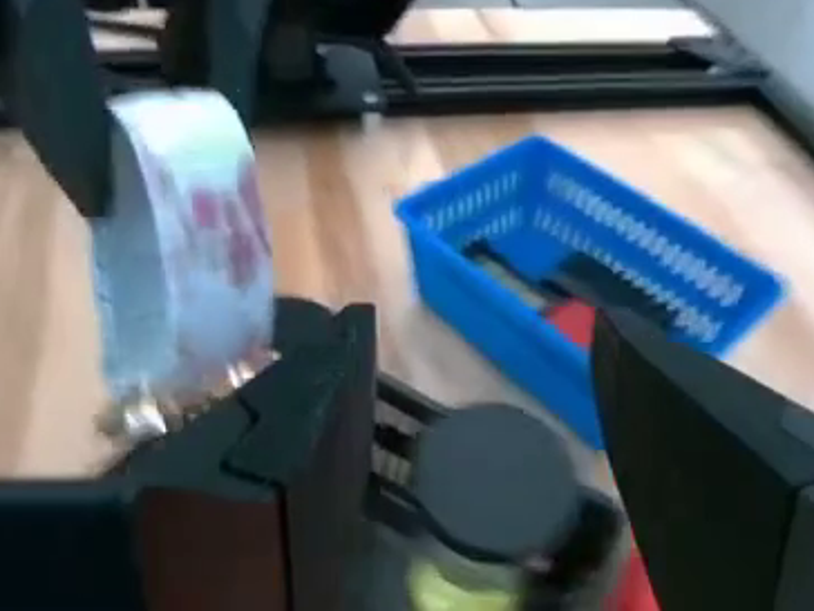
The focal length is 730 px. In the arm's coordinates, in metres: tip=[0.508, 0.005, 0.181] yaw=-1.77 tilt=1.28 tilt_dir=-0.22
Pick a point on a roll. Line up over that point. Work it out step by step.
Roll: pixel (184, 262)
Where the gripper would land: below the image
Offset right in the image ≈ -0.050 m
Offset up in the image ≈ 0.019 m
Image right, in the arm's axes = (cos(yaw), sin(yaw)) = (cos(-1.77), sin(-1.77)) = (-0.198, -0.980)
Image up, in the arm's axes = (-sin(yaw), cos(yaw)) = (0.980, -0.198)
Move = offset right × image right + offset up × image up = -0.050 × (-0.198, -0.980) + 0.019 × (0.980, -0.198) = (0.029, 0.045) m
Target = tip + move = (0.508, 0.005) + (0.029, 0.045) = (0.537, 0.050) m
Distance to move = √(0.029² + 0.045²) = 0.054 m
Lined up to begin with (within 0.02 m)? 0.054 ≥ 0.02, so no
